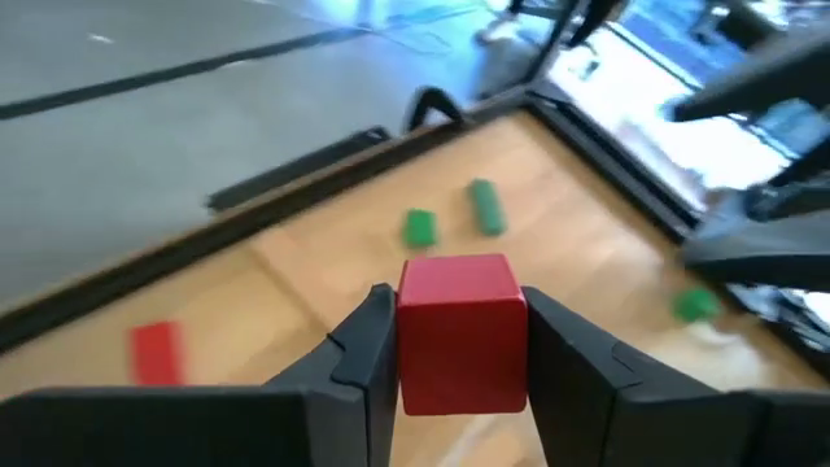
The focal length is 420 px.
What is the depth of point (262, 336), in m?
0.350
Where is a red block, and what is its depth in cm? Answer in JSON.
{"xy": [462, 309], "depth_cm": 9.0}
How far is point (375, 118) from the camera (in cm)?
181.8
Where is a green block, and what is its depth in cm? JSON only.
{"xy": [483, 190], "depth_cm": 50.4}
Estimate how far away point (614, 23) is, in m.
2.482
